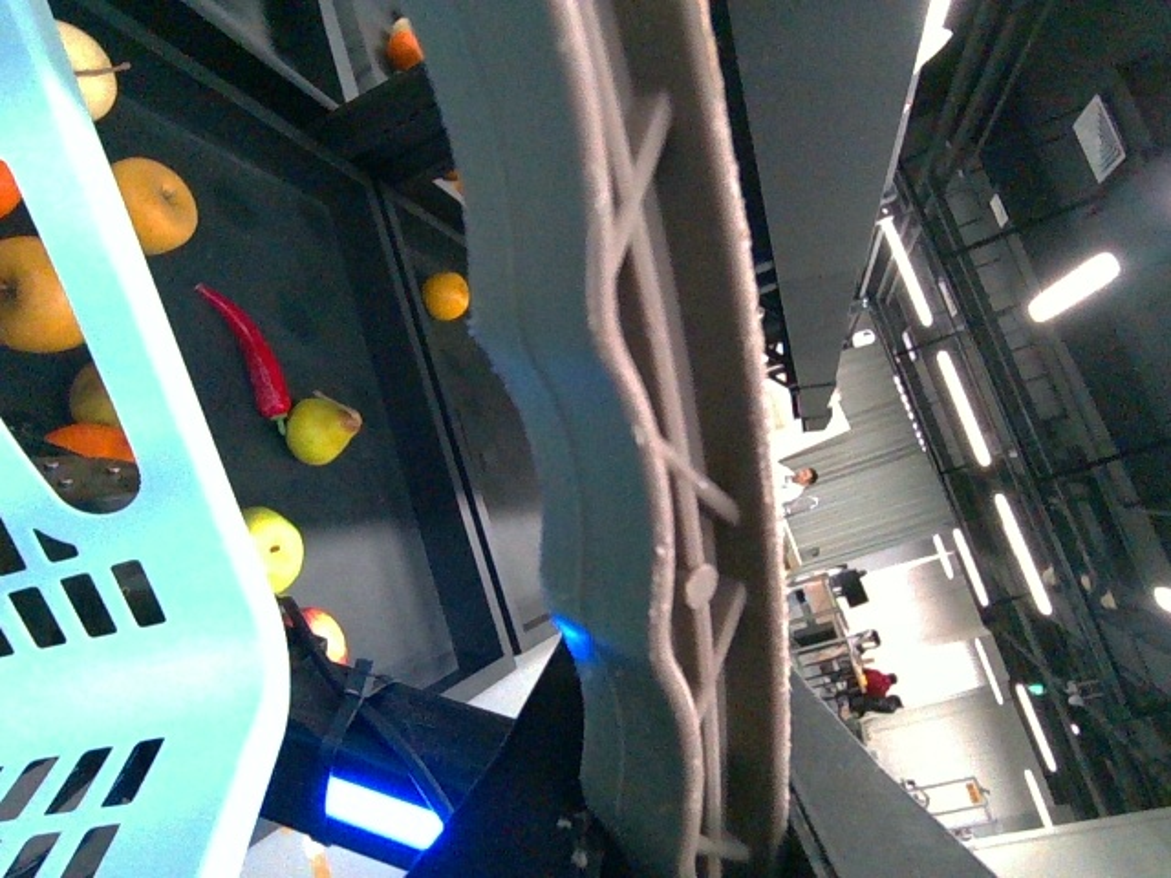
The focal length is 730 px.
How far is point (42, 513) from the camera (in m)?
0.224
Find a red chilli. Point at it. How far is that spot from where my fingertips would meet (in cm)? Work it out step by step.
Where the fingertips would meet: at (648, 600), depth ≈ 10.2 cm
Red chilli: at (246, 346), depth ≈ 73.5 cm
Ahead = object depth − fingertip depth = 73.5 − 10.2 = 63.3 cm
Right of the fingertips ≈ -35.1 cm
Down from the fingertips ≈ -12.2 cm
Straight-line distance = √(ahead² + right² + down²) = √(63.3² + (-35.1)² + (-12.2)²) = 73.4 cm
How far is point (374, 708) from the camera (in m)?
0.300
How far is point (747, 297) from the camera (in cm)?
6.4
